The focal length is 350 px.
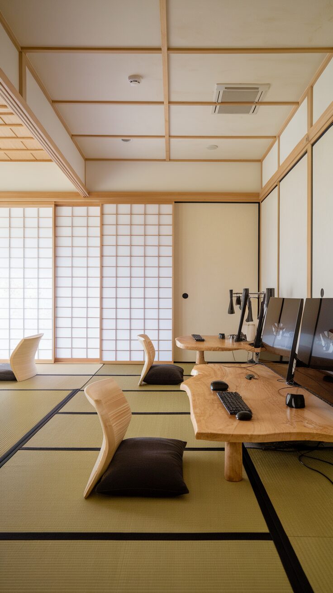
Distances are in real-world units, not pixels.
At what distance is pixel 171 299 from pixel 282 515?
3.93m

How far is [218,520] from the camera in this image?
1656mm

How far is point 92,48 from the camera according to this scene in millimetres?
2824

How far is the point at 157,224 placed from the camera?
5508mm

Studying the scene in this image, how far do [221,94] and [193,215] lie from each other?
218 cm

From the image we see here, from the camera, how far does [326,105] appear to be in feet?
9.38

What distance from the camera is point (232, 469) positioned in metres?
1.99

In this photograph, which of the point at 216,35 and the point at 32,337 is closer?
the point at 216,35

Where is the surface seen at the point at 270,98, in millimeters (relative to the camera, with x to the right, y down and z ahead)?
(1065, -2030, 3541)

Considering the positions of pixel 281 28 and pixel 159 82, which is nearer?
pixel 281 28

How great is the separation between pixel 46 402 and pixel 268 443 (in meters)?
2.17

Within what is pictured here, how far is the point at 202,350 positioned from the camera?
366 centimetres

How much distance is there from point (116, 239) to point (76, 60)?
276cm

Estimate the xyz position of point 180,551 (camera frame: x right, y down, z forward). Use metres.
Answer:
(0.06, 1.08, 1.46)

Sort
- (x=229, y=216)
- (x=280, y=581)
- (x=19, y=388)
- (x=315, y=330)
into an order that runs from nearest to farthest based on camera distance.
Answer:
(x=280, y=581) → (x=315, y=330) → (x=19, y=388) → (x=229, y=216)

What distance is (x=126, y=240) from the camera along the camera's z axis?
5500 mm

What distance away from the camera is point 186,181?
5.46 meters

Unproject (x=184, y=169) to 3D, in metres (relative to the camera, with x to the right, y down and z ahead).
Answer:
(0.28, -2.00, 5.45)

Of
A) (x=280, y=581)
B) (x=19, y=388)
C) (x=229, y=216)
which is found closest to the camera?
(x=280, y=581)

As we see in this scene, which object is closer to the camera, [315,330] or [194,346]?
[315,330]

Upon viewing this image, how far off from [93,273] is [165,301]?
1.27 meters

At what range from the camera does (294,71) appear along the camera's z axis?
120 inches

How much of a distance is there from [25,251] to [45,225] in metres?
0.54
